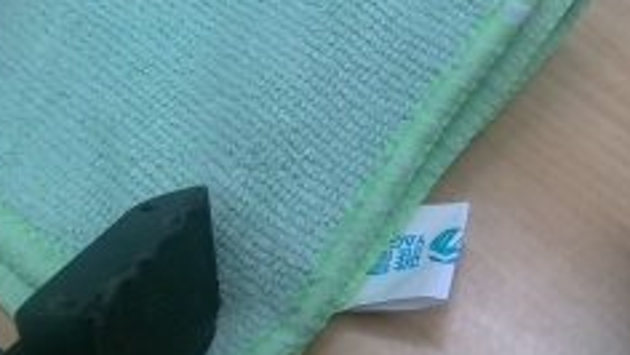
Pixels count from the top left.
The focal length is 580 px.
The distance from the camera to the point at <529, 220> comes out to 10.5 centimetres.
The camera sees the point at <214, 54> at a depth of 10.4 centimetres.
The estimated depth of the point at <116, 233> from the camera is 7.9 centimetres.
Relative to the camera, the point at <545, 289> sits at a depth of 9.8 centimetres.
